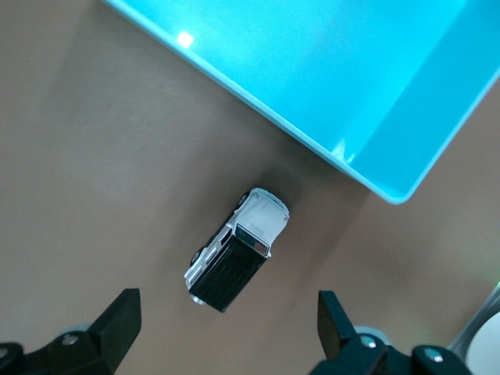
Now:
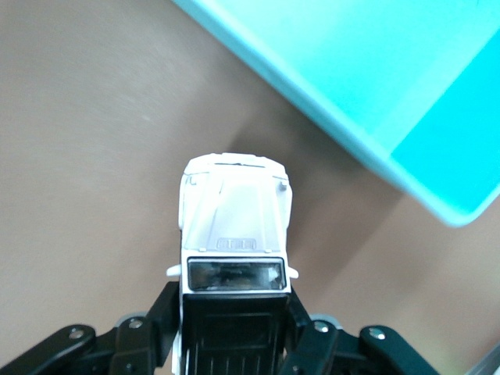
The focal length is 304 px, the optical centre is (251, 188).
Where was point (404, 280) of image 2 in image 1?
[382, 263]
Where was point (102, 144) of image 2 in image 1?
[128, 164]
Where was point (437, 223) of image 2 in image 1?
[404, 212]
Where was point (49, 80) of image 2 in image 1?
[88, 118]
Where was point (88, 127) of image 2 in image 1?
[117, 152]
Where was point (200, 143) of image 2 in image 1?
[203, 158]
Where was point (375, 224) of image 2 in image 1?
[351, 216]
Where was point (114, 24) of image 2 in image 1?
[135, 74]
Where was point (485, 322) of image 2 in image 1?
[458, 297]
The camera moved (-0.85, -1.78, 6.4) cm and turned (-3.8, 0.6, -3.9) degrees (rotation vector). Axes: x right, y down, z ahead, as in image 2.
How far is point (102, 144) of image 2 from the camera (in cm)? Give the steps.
Same point in image 1: (128, 164)
Lens distortion: small
With the camera's turn undone = (128, 164) rotated by (3.8, -0.6, 3.9) degrees = (126, 135)
Shift in x = 126 - 102 = 24 px
Pixels from centre = 126 - 251 = -125 px
Depth = (focal length * move right - pixels from centre * move ahead) / shift = (304 * (-0.85) - (-125) * 6.4) / 24 = (-258.4 - (-800)) / 24 = 541.6 / 24 = 22.6 cm
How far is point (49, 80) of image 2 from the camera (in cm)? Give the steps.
Same point in image 1: (88, 118)
Lens distortion: small
With the camera's turn undone = (88, 118) rotated by (3.8, -0.6, 3.9) degrees = (87, 85)
Shift in x = 87 - 49 = 38 px
Pixels from centre = 87 - 251 = -164 px
Depth = (focal length * move right - pixels from centre * move ahead) / shift = (304 * (-0.85) - (-164) * 6.4) / 38 = (-258.4 - (-1049.6)) / 38 = 791.2 / 38 = 20.8 cm
